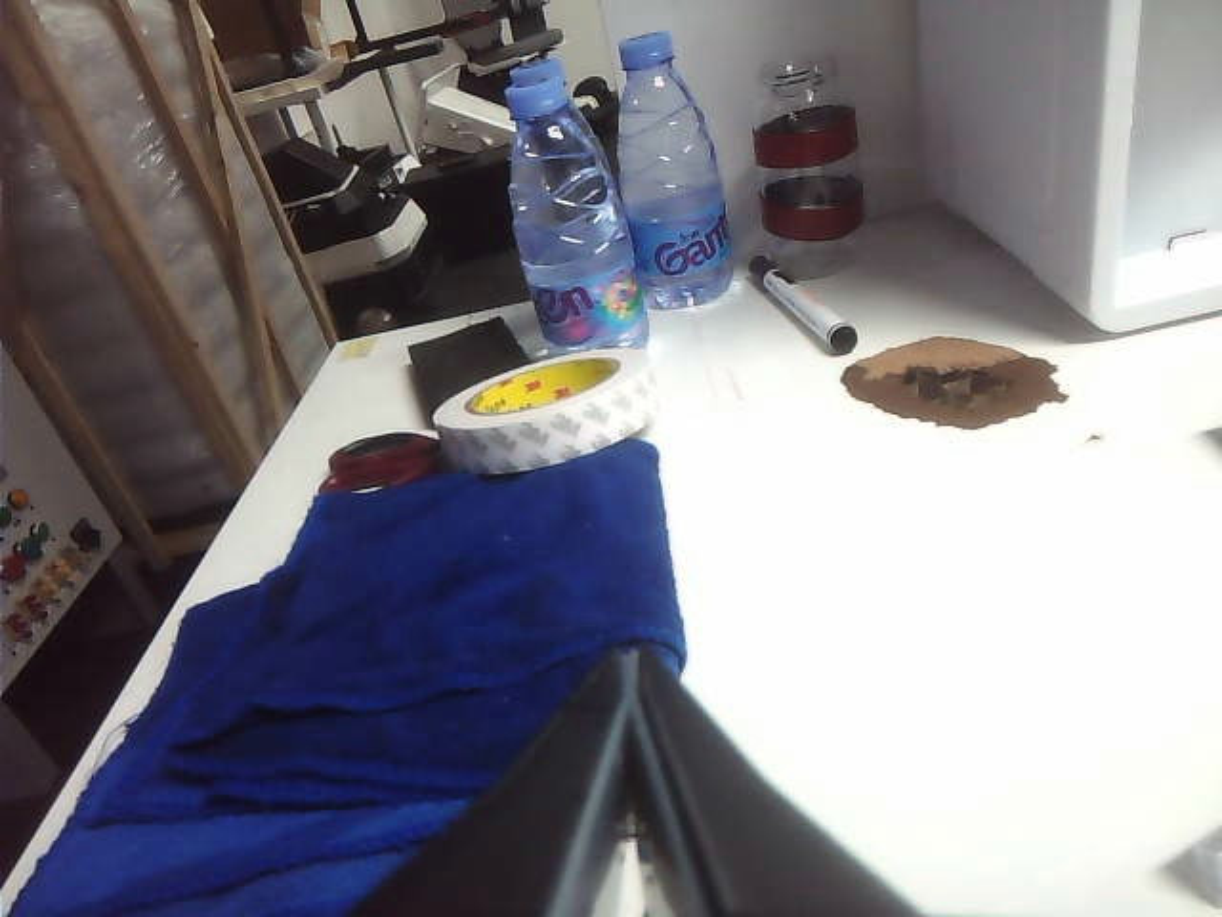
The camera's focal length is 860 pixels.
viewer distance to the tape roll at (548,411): 40.2cm
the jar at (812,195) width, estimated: 6.1cm
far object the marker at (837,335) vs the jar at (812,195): the jar
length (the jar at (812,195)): 13.5cm
